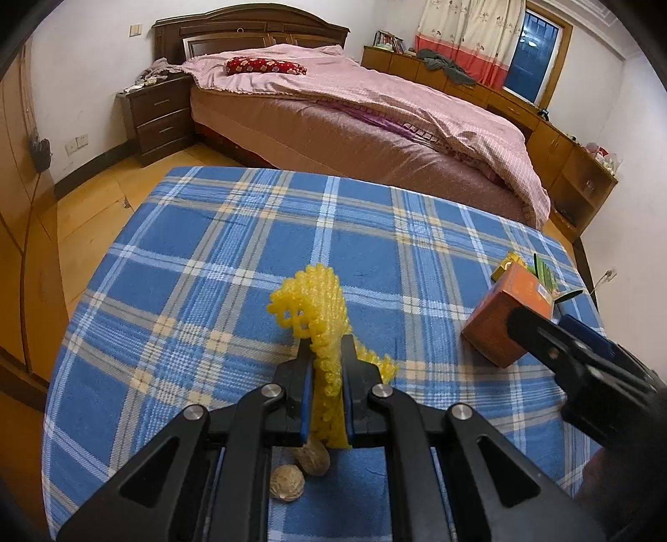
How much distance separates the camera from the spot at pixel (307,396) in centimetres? 7.9
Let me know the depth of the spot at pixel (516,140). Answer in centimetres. 98.2
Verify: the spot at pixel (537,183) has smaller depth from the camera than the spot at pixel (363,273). no
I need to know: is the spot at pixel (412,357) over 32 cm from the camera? no
